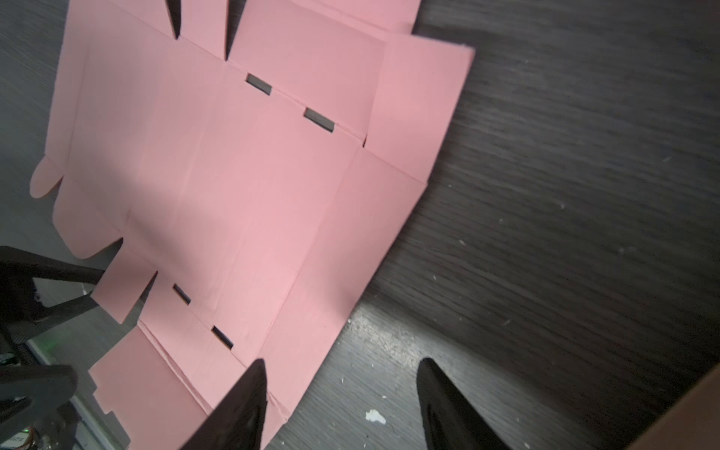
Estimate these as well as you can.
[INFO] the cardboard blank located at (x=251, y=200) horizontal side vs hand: left
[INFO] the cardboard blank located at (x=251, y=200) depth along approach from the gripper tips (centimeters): 7.5
